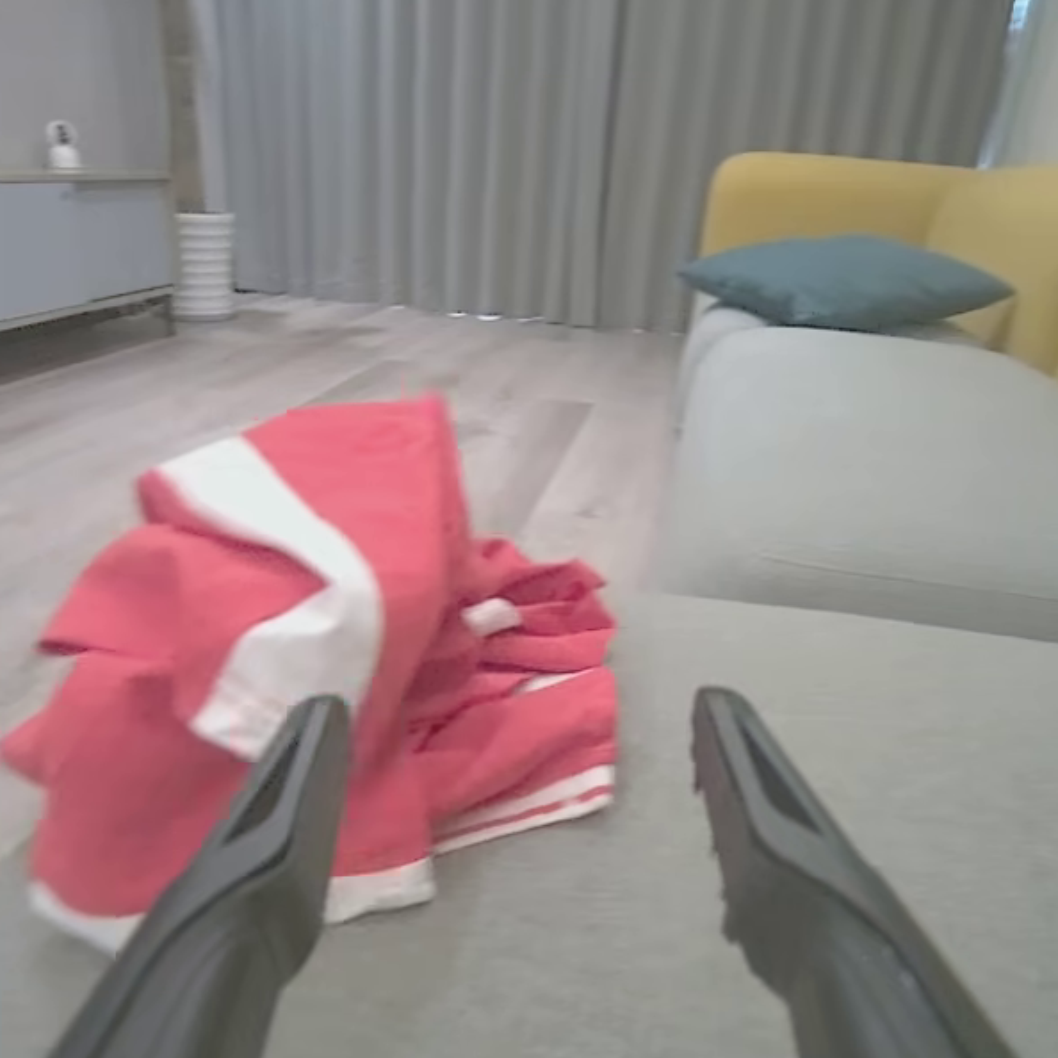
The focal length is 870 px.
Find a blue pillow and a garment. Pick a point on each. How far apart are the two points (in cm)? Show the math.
Blue pillow: pixel (843, 282), depth ≈ 161.4 cm
Garment: pixel (296, 585), depth ≈ 25.1 cm
Gap across the image ≈ 94.9 cm
Depth gap = 161.4 − 25.1 = 136.3 cm
Distance = √(gap across the image² + depth gap²) = √(94.9² + 136.3²) = 166.1 cm
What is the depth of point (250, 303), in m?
3.659
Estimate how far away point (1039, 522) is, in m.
0.688
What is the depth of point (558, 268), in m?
3.663
